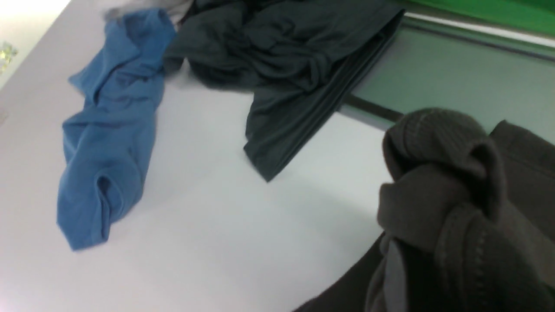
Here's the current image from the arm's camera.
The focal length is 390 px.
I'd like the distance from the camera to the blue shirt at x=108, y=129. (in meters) 0.467 meters.
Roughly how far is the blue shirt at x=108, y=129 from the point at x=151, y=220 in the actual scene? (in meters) 0.126 meters.
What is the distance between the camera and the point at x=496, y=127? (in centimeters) 29.2 centimeters.
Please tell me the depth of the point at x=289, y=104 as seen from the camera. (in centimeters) 39.2 centimeters.
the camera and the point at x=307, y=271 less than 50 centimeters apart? Yes.
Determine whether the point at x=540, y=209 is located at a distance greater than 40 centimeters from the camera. No.
